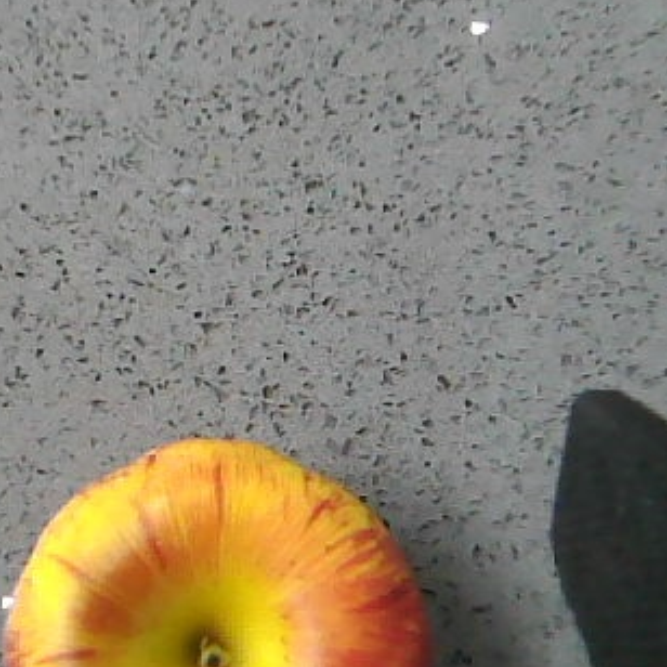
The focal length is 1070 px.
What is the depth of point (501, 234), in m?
0.258
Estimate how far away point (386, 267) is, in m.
0.254
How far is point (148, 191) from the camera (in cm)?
26.3
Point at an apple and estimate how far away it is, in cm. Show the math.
Position in the image: (217, 603)
Edge pixels: (14, 593), (421, 593)
Size in the image = 421 − 14 = 407 px
Real size ≈ 6.6 cm
Distance from the camera = focal length × real size / size in the image = 1070 × 6.6 / 407 = 17.4 cm
